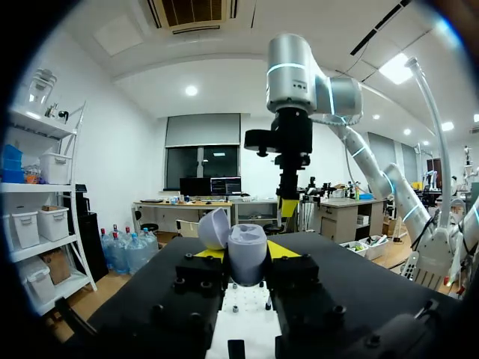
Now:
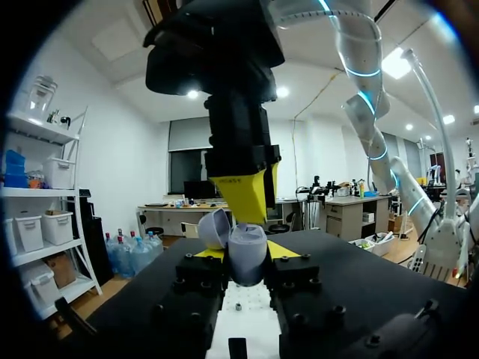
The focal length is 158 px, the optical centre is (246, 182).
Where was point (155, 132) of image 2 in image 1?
[152, 128]
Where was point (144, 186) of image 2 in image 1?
[139, 182]
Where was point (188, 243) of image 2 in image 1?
[186, 242]
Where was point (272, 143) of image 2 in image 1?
hidden
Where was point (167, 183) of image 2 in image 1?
[163, 179]
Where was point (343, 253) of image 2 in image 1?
[339, 255]
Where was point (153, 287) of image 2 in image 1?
[151, 288]
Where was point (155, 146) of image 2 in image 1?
[152, 141]
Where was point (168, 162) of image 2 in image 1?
[164, 158]
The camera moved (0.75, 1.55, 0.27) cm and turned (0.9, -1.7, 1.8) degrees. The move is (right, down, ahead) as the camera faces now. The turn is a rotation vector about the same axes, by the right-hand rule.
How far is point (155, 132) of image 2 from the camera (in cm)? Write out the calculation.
Match in image 1: (152, 128)
Lens distortion: too large to triangulate
Estimated depth: about 279.1 cm
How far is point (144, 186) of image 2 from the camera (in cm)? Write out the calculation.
Match in image 1: (139, 182)
Lens distortion: too large to triangulate
Estimated depth: about 241.1 cm
